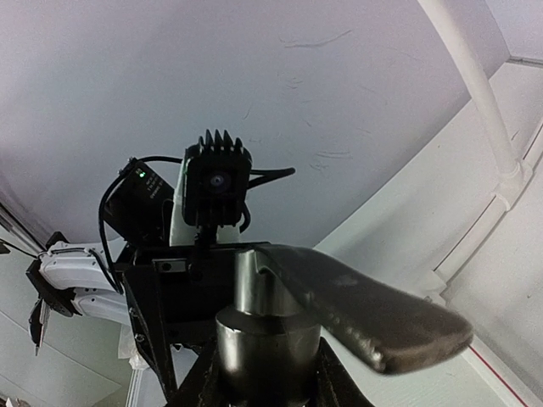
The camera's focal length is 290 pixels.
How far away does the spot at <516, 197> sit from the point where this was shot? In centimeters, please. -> 27.6 centimeters
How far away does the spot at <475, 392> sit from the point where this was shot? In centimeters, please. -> 19.4 centimeters
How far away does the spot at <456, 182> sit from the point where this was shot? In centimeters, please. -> 38.5 centimeters
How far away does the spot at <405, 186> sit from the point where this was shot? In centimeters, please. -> 47.1 centimeters
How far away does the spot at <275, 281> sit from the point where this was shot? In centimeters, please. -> 6.7 centimeters
